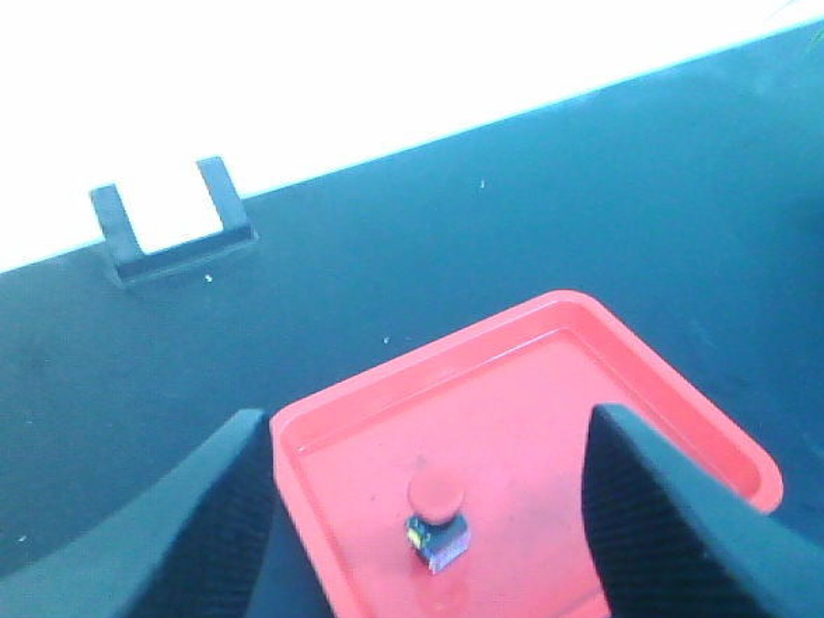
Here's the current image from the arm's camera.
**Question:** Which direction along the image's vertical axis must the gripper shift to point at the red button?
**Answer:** It's down.

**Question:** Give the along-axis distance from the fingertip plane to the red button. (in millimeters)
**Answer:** 264 millimetres or so.

